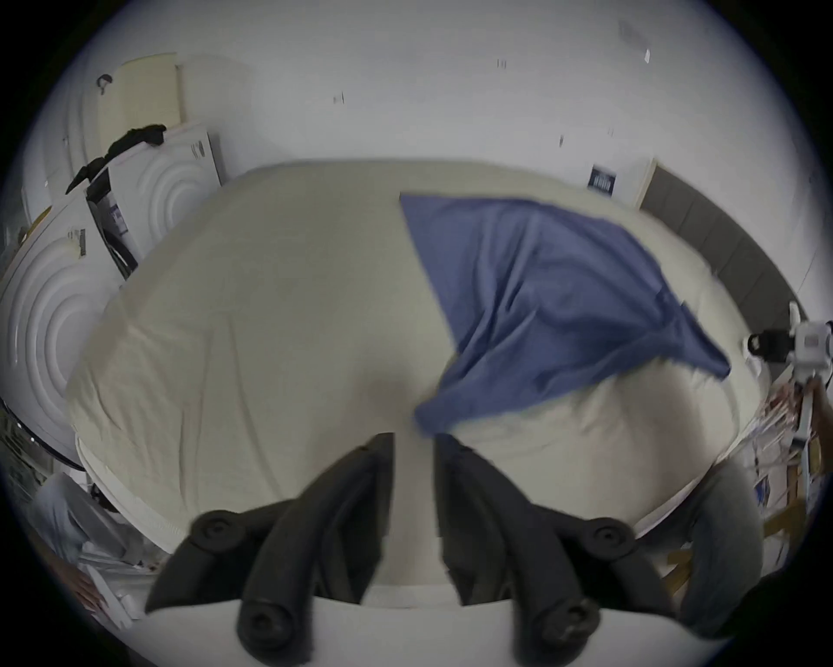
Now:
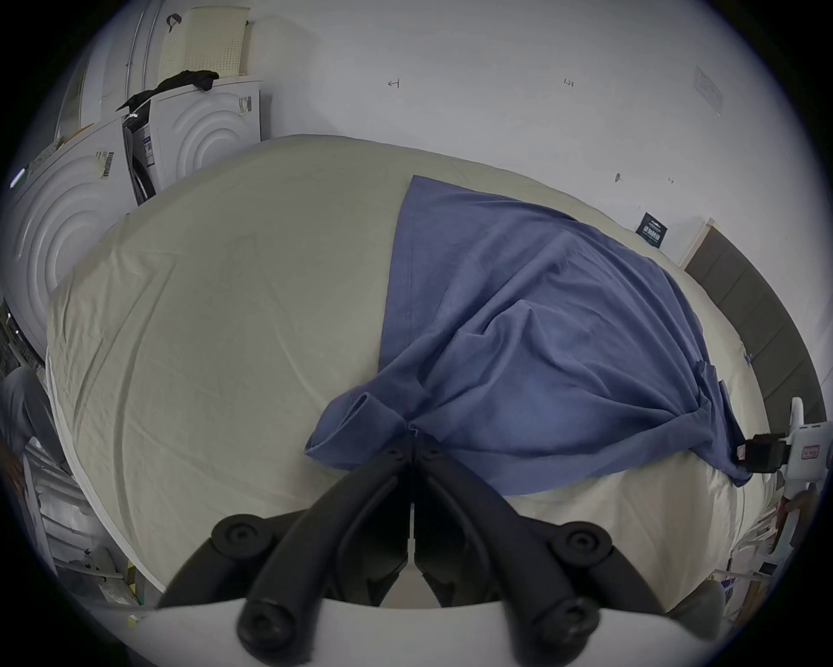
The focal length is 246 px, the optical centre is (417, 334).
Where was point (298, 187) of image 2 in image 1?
[308, 225]
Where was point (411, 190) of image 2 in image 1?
[407, 211]
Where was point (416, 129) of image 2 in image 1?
[371, 140]
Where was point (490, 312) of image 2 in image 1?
[509, 295]
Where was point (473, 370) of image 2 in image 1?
[512, 335]
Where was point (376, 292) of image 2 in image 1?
[433, 302]
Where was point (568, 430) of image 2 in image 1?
[575, 356]
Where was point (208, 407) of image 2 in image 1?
[359, 412]
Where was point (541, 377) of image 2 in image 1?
[550, 329]
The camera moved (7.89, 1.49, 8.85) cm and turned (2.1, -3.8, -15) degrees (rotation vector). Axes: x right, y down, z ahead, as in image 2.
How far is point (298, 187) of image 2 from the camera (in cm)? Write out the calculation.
Same point in image 1: (308, 225)
Lens distortion: too large to triangulate
Estimated depth ≈ 33.1 cm
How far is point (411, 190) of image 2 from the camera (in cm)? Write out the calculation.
Same point in image 1: (407, 211)
Lens distortion: too large to triangulate
Estimated depth ≈ 34.6 cm
